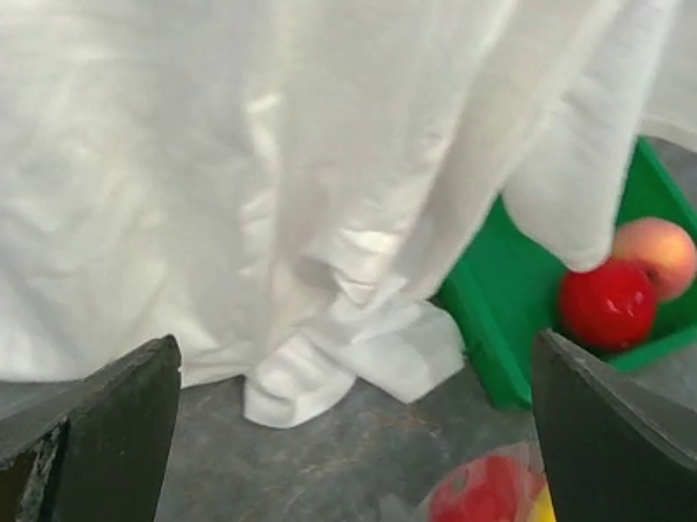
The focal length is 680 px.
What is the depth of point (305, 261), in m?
0.327
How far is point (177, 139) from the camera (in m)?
0.283
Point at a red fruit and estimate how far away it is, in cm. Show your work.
Pixel: (606, 303)
Endpoints: (559, 305), (656, 305)
Span in pixels = 656 - 559 = 97 px
Physical span: about 7.2 cm
Depth = focal length * physical span / span in pixels = 680 * 7.2 / 97 = 50.5 cm
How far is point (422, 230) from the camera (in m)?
0.302
